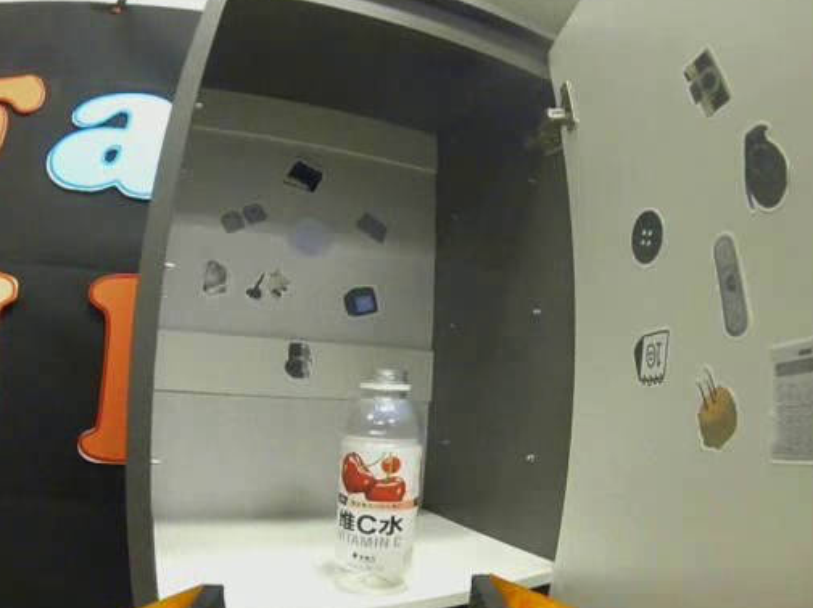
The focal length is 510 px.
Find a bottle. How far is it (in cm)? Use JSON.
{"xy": [387, 431], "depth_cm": 37.2}
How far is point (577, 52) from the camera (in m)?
0.40
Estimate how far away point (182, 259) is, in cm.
58.5
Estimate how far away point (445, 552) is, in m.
0.48
